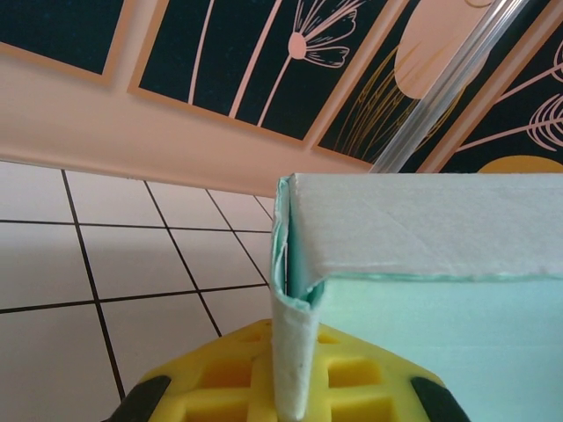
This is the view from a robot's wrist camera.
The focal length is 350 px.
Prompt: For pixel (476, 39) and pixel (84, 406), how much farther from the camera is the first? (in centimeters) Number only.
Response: 46.4

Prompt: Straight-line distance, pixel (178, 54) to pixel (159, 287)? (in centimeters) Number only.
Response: 28.5

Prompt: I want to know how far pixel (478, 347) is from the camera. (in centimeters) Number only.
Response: 10.3

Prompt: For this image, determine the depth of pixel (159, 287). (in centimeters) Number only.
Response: 34.4

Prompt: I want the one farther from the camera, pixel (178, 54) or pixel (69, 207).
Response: pixel (178, 54)

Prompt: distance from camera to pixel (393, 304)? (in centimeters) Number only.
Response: 9.2

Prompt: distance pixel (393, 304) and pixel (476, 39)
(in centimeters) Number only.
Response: 79.7

